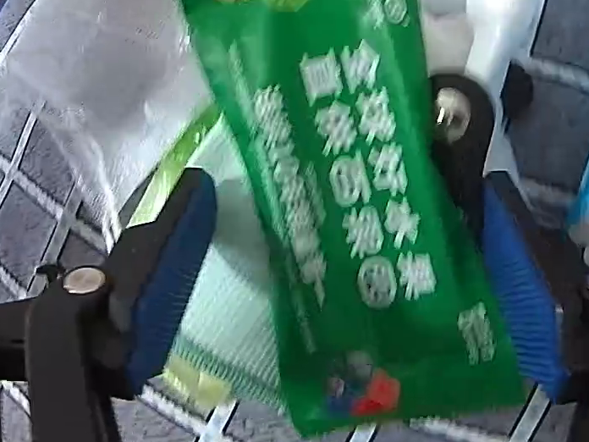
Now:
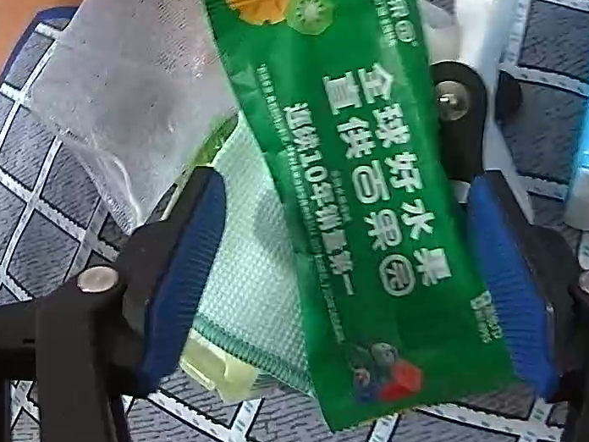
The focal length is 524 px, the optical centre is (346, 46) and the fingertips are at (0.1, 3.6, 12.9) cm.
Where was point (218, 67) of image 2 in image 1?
[191, 44]
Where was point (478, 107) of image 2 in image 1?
[480, 119]
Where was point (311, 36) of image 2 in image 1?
[288, 14]
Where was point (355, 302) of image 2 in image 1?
[328, 312]
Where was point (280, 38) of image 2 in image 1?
[253, 15]
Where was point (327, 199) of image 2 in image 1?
[300, 195]
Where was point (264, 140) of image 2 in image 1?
[236, 128]
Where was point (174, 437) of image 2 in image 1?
[151, 427]
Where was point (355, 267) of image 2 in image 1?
[329, 273]
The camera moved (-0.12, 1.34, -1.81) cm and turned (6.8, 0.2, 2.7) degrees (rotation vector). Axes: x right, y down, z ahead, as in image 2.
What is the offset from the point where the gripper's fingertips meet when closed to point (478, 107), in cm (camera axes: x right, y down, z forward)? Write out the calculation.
In image 1: (480, 119)
Lens distortion: small
Without the rotation = (480, 119) rotated by (-6.8, -0.2, -2.7) degrees = (486, 177)
Disparity in y = 177 - 107 = 70 px
Pixels from centre = 177 - 46 = 131 px
Depth = (focal length · move down - pixels from centre · move ahead) / disparity = (524 · 1.34 - 131 · (-1.81)) / 70 = (702.16 - (-237.11)) / 70 = 939.27 / 70 = 13.4 cm
Right of the camera = (x - centre x) · depth / focal length = (478 - 346) · 13.4 / 524 = 3.4 cm
Down from the camera = (y - centre y) · depth / focal length = (107 - 46) · 13.4 / 524 = 1.6 cm
From the fingertips = (right, down, depth) - fingertips = (3.4, 1.6, 13.4) - (0.1, 3.6, 12.9) = (3.3, -2.0, 0.5) cm
Between the fingers? no
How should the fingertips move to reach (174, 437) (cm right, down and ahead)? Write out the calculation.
In image 1: (151, 427)
Lens distortion: too large to triangulate
Depth by eye ≈ 13.5 cm
Right of the camera ≈ -5.9 cm
Down from the camera ≈ 13.4 cm
From the fingertips = (right, down, depth) - fingertips = (-5.9, 13.4, 13.5) - (0.1, 3.6, 12.9) = (-6.0, 9.8, 0.6) cm
Between the fingers? no
